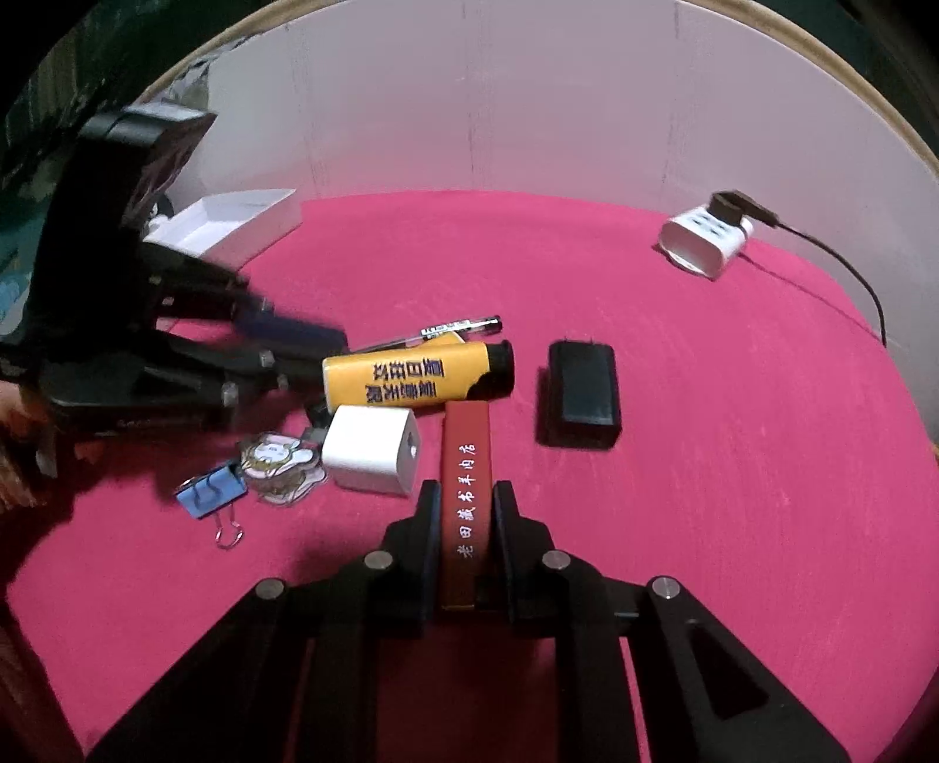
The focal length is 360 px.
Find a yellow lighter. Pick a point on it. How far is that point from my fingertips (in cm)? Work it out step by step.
Where the fingertips would meet: pixel (468, 496), depth: about 12.9 cm
Yellow lighter: pixel (435, 372), depth: about 14.7 cm
Ahead = object depth - fingertip depth = 14.7 - 12.9 = 1.8 cm
Right of the fingertips: about -1.3 cm
Down from the fingertips: about -4.7 cm
Total distance = sqrt(ahead^2 + right^2 + down^2) = sqrt(1.8^2 + (-1.3)^2 + (-4.7)^2) = 5.2 cm
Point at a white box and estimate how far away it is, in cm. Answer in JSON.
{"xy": [373, 446], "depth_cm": 12.0}
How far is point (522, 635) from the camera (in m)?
0.065
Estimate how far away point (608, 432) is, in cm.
13.2
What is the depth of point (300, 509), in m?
0.135
